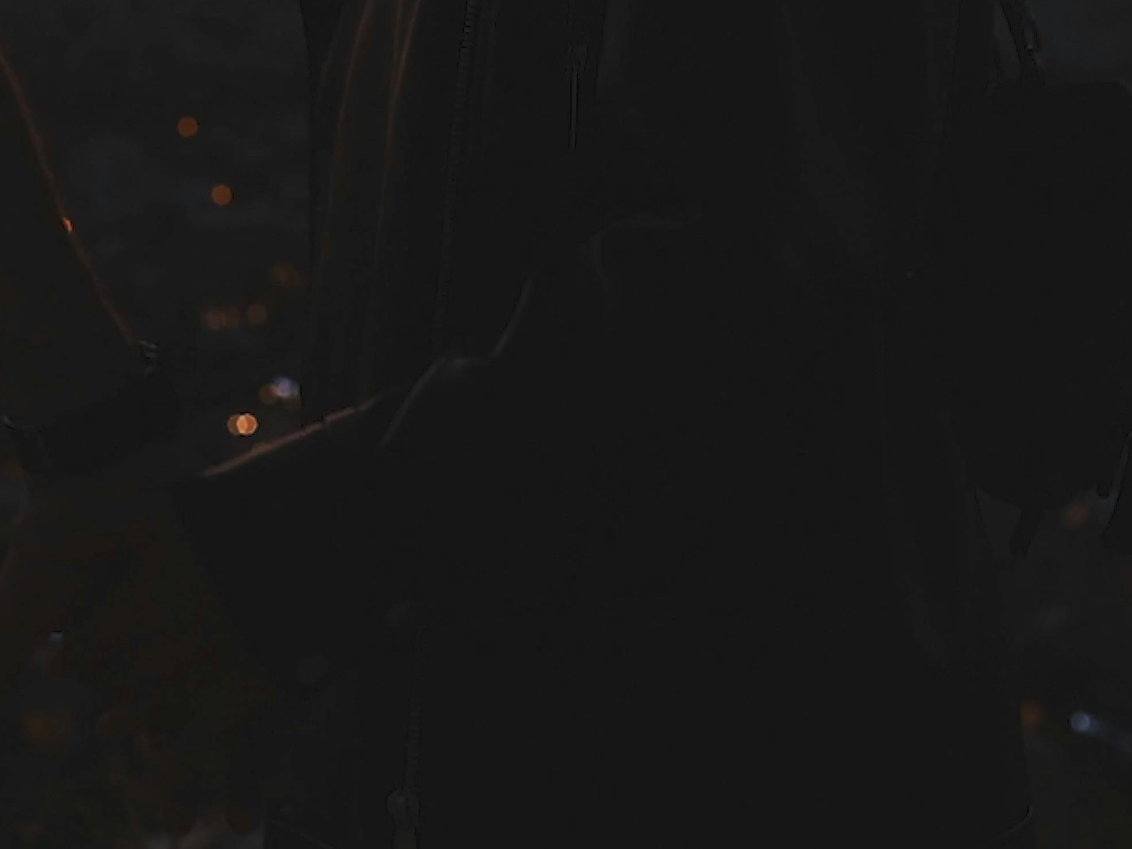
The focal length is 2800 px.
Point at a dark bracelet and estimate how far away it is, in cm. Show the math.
Location: (104, 427)
Edge pixels: (20, 464), (176, 389)
Size in pixels = √((176 − 20)² + (464 − 389)²) = 173 px
True size ≈ 6.5 cm
Depth = focal length × true size ÷ size in pixels = 2800 × 6.5 ÷ 173 = 105.2 cm
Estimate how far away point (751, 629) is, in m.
1.043
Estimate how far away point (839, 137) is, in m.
0.984
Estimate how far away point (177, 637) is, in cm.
103.6
